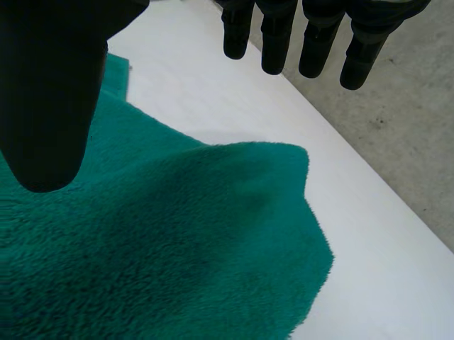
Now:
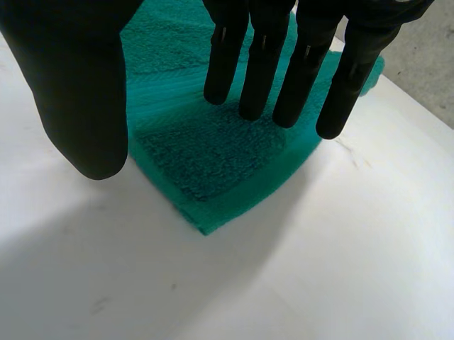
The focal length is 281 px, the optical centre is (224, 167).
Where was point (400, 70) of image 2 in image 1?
[425, 207]
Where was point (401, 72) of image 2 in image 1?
[427, 209]
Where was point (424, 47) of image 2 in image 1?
[450, 194]
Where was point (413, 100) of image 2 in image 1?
[436, 240]
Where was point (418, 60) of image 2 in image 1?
[444, 204]
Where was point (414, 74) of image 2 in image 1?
[439, 214]
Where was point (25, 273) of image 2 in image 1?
out of view
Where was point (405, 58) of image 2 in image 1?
[431, 198]
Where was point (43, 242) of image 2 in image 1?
out of view
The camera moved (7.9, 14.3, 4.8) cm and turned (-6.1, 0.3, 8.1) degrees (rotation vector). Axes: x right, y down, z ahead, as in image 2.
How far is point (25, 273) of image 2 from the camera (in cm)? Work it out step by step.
Match in image 1: out of view, so can't triangulate
Depth by eye ~ 9.4 cm
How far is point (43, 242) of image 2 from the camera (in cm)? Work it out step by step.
Match in image 1: out of view, so can't triangulate
Depth by eye ~ 10.1 cm
